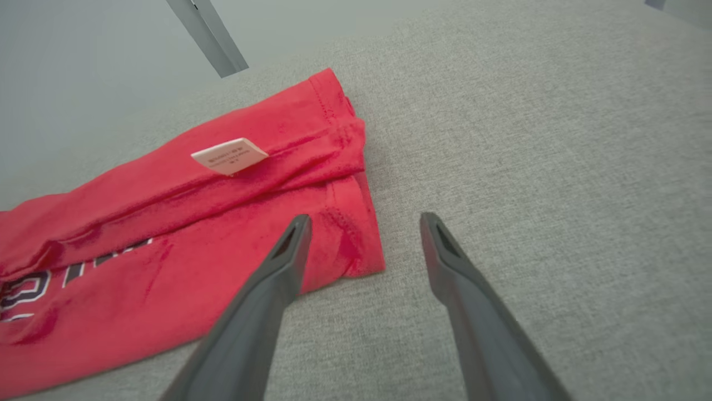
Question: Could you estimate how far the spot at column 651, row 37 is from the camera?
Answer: 0.188 m.

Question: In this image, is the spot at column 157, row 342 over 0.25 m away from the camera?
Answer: No.

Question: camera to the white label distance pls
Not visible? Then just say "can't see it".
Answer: 0.146 m.

